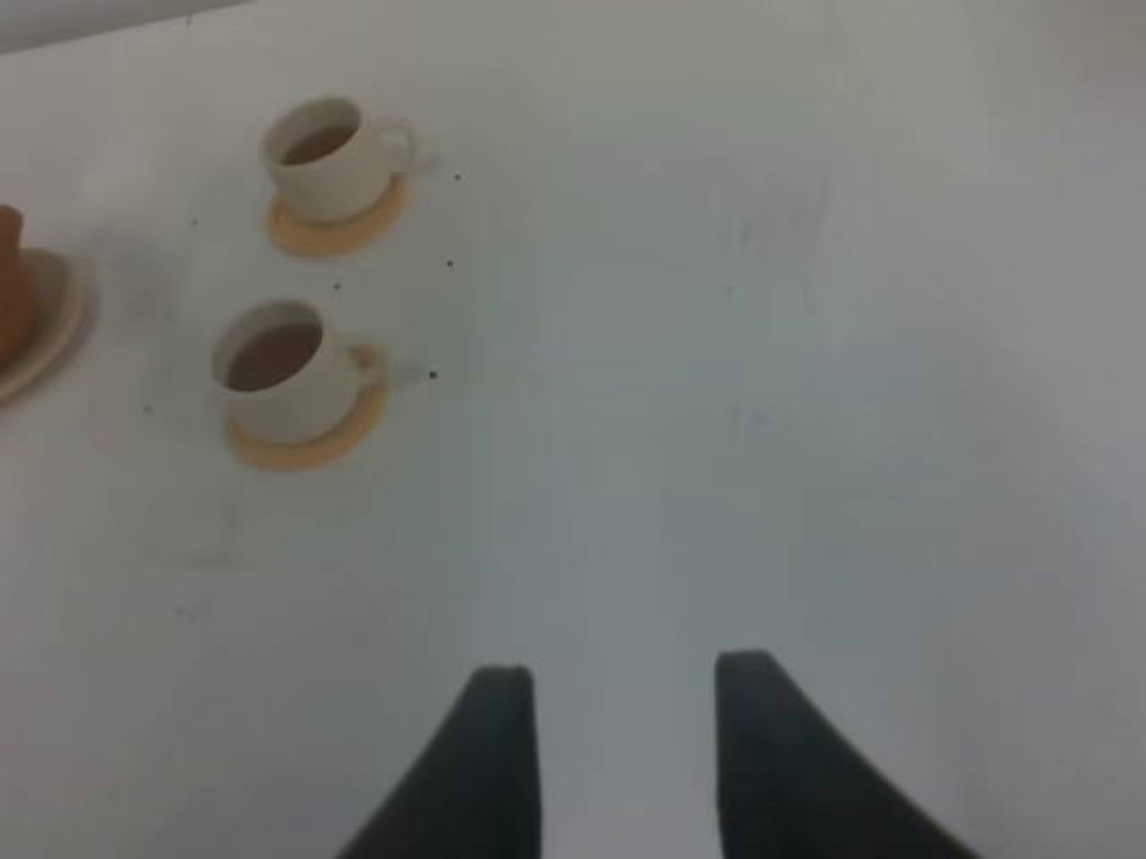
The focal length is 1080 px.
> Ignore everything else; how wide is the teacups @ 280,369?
6.5 cm
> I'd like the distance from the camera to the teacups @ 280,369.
49.7 cm
